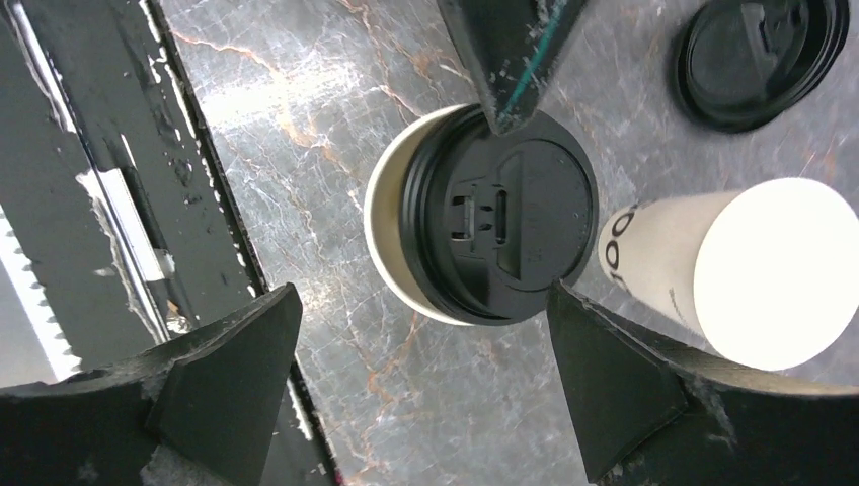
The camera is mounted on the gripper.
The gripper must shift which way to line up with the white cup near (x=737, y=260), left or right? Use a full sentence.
Relative to the gripper, the white cup near (x=737, y=260) is on the right.

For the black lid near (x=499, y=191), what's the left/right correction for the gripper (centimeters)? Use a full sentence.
The arm's lateral step to align the jaws with the black lid near (x=499, y=191) is 2.9 cm right.

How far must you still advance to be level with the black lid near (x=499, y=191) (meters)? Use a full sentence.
The forward distance from the fingertips along the approach axis to the black lid near (x=499, y=191) is 0.039 m.

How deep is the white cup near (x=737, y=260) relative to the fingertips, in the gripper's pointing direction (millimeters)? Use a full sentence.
For the fingertips to be even with the white cup near (x=737, y=260), the arm must advance 36 mm.

